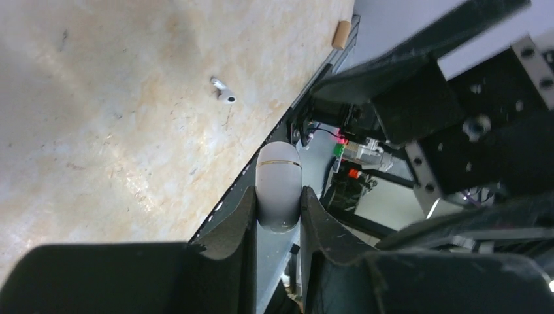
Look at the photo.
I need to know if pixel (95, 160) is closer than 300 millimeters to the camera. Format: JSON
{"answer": true}

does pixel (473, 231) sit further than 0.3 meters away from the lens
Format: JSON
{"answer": false}

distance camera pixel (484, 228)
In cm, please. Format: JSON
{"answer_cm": 13.2}

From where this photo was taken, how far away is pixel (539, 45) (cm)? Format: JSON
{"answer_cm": 15.4}

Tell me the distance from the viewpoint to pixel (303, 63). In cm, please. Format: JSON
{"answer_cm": 45.4}

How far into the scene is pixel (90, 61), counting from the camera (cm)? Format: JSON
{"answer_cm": 15.2}

